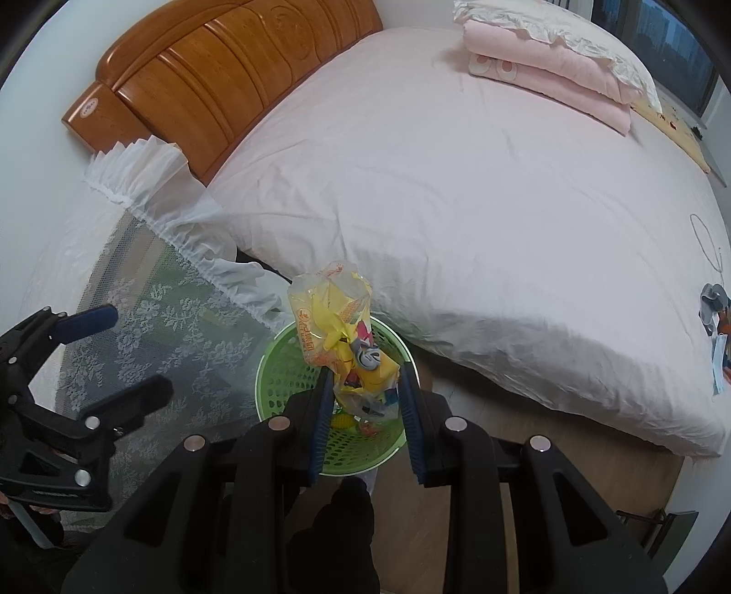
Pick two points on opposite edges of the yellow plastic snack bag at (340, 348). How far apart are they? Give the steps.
Physical size ≈ 3.0 cm
Opposite edges: (305, 361), (372, 337)
Size in the image = √((372 − 305)² + (361 − 337)²) = 71 px
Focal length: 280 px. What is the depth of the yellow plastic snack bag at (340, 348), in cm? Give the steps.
Depth = focal length × physical size / size in the image = 280 × 3.0 / 71 = 11.8 cm
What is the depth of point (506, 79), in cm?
64.3
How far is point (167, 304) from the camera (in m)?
0.319
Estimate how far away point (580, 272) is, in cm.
42.5
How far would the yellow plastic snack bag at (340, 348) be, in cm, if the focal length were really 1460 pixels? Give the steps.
Depth = focal length × physical size / size in the image = 1460 × 3.0 / 71 = 61.7 cm
